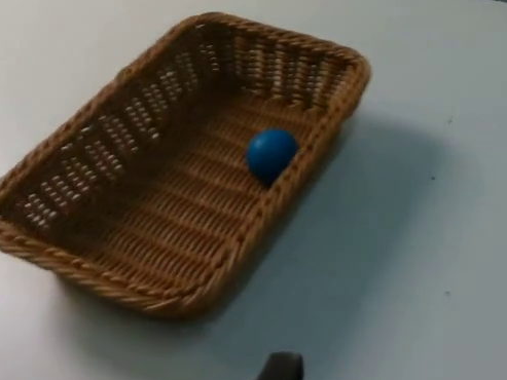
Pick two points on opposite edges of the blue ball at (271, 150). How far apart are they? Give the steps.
True span ≈ 4.4 cm
Edges: (252, 173), (287, 132)
Span in the image = sqrt((287 - 252)^2 + (173 - 132)^2) = 54 px
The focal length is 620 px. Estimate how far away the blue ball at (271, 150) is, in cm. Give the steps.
Distance = focal length * true span / span in the image = 620 * 4.4 / 54 = 50.5 cm
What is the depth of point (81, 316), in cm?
46.0
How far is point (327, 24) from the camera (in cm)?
70.8
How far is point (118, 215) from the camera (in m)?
0.516
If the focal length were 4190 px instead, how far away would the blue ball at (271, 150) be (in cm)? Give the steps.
Distance = focal length * true span / span in the image = 4190 * 4.4 / 54 = 341.4 cm
